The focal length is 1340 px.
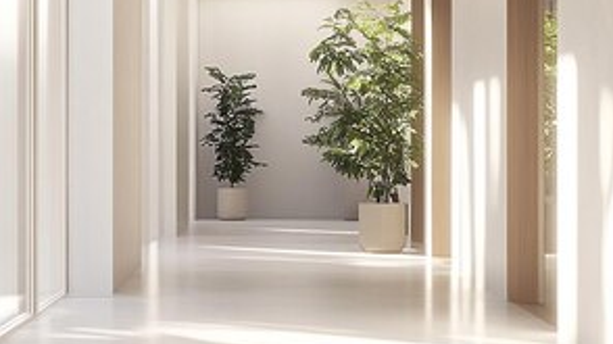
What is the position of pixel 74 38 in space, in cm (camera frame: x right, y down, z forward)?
(-170, -98, 976)

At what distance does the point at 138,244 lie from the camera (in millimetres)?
12135

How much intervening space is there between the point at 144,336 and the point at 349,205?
14.9 meters

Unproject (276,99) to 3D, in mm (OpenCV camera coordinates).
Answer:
(-516, -1245, 22792)

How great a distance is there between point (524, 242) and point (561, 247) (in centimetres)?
200

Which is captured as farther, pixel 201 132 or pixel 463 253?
pixel 201 132

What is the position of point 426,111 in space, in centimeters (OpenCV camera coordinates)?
(141, -71, 1574)

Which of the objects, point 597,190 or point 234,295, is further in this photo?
point 234,295

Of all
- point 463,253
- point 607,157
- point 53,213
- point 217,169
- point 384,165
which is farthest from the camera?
point 217,169

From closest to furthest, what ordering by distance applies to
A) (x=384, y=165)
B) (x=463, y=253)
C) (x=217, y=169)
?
(x=463, y=253) → (x=384, y=165) → (x=217, y=169)

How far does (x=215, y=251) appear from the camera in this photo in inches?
581

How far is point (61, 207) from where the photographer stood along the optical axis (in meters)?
9.55

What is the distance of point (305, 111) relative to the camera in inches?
895

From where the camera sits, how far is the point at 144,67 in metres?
13.7

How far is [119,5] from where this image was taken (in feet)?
33.7

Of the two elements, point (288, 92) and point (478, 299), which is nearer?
point (478, 299)

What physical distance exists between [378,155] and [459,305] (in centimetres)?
585

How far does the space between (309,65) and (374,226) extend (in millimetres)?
7821

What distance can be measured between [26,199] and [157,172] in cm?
703

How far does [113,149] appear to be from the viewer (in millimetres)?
9874

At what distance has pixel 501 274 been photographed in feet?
34.9

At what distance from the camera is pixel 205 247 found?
50.5 ft

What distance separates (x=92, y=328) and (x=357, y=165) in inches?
306
